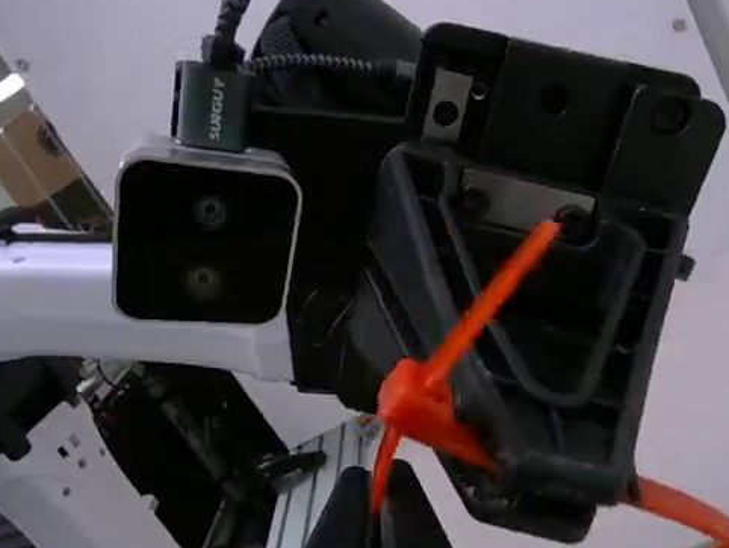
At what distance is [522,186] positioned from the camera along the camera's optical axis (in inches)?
4.82

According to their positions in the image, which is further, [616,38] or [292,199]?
[616,38]

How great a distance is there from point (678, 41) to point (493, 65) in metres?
0.74

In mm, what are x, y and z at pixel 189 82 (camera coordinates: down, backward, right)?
(-44, -135, -40)

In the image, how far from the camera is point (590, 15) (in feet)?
2.37

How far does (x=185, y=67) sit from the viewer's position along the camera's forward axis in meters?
0.14

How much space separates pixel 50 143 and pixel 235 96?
2.83m

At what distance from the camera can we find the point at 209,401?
2.06 m

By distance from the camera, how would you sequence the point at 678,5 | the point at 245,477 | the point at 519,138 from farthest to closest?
the point at 245,477 → the point at 678,5 → the point at 519,138

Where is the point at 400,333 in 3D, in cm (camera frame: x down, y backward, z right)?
(1.1, -11.2, 0.7)

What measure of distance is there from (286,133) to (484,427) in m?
0.10

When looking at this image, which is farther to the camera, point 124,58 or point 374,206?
point 124,58

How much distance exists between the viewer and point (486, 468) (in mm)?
74

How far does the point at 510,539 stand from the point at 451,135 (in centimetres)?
54.2

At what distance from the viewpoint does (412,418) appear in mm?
79

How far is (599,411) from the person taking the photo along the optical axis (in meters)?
0.08

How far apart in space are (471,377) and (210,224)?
83mm

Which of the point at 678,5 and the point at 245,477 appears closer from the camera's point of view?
the point at 678,5

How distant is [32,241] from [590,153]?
10.85 inches

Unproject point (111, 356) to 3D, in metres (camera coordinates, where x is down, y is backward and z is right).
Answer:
(0.039, -0.283, -0.121)

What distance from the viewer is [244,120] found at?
0.14 meters

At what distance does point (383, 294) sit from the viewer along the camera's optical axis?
12.5 centimetres

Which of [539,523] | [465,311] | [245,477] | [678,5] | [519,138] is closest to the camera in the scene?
[539,523]
